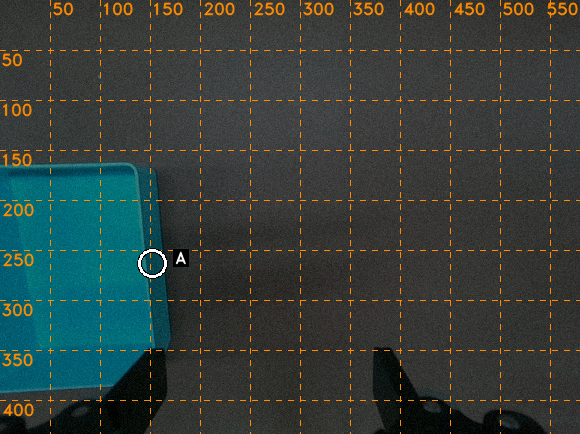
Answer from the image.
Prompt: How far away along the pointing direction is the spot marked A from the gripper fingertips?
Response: 33.6 cm

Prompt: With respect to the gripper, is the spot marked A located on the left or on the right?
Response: left

